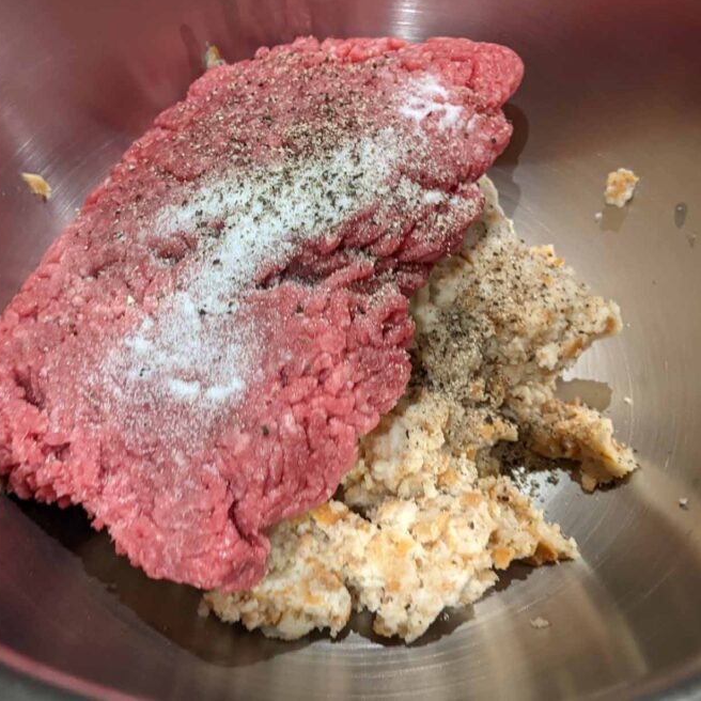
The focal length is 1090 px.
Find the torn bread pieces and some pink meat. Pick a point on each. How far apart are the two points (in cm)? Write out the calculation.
Torn bread pieces: at (446, 448), depth ≈ 31.1 cm
Pink meat: at (237, 297), depth ≈ 28.0 cm
Difference in the image plane ≈ 7.2 cm
Depth difference = 31.1 - 28.0 = 3.1 cm
Straight-line distance = √(difference in the image plane² + depth difference²) = √(7.2² + 3.1²) = 7.8 cm
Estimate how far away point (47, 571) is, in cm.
28.0
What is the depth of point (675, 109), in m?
0.333
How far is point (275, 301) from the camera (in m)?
0.281
